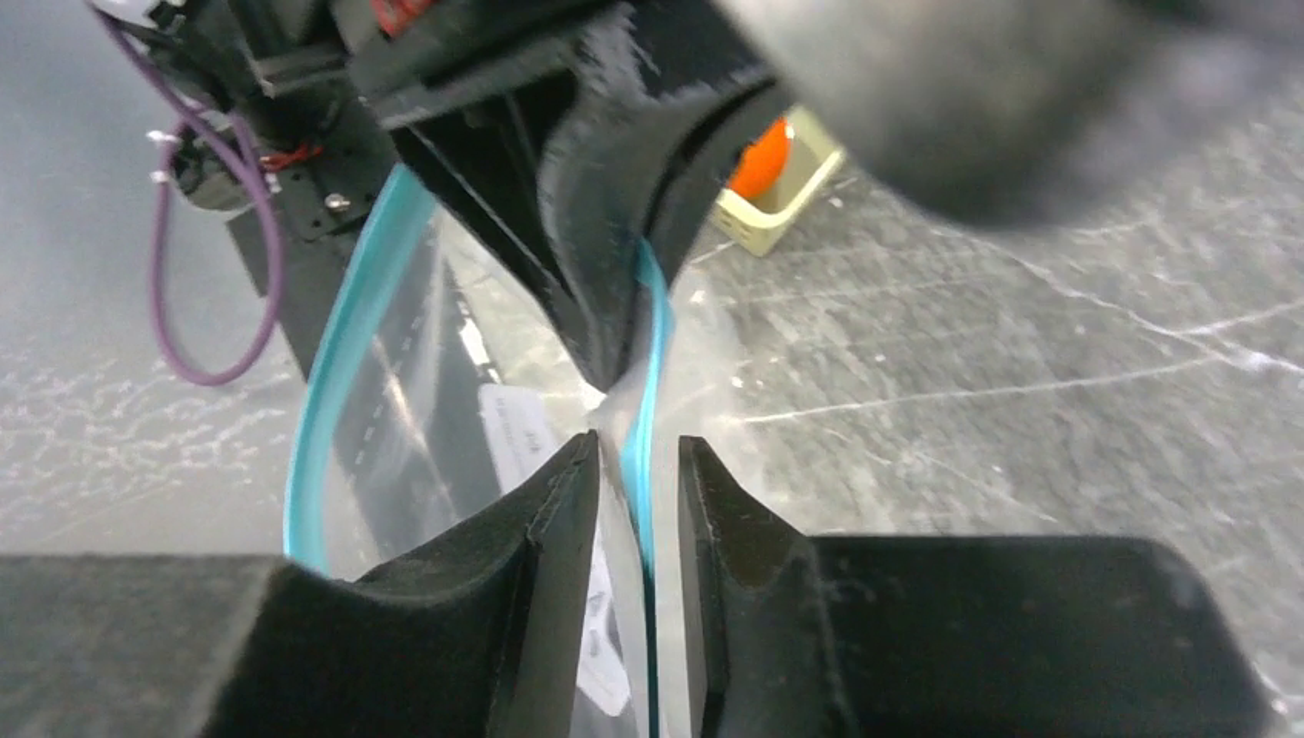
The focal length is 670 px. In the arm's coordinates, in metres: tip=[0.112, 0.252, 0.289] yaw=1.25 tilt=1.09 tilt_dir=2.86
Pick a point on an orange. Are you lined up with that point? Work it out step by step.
Orange: pixel (763, 165)
Spot straight below the gripper: (690, 490)
Error right in the picture: about 0.048 m
Error up in the picture: about 0.190 m
Picture right, in the arm's axes = (cos(yaw), sin(yaw)) = (cos(1.25), sin(1.25)) = (0.315, 0.949)
Picture up, in the arm's axes = (-sin(yaw), cos(yaw)) = (-0.949, 0.315)
Move = error right * picture right + error up * picture up = 0.048 * (0.315, 0.949) + 0.190 * (-0.949, 0.315) = (-0.165, 0.105) m
New position = tip + move = (0.112, 0.252) + (-0.165, 0.105) = (-0.053, 0.357) m
Length of the move = sqrt((-0.165)^2 + 0.105^2) = 0.196 m
Lined up (within 0.02 m)? 0.196 >= 0.02, so no
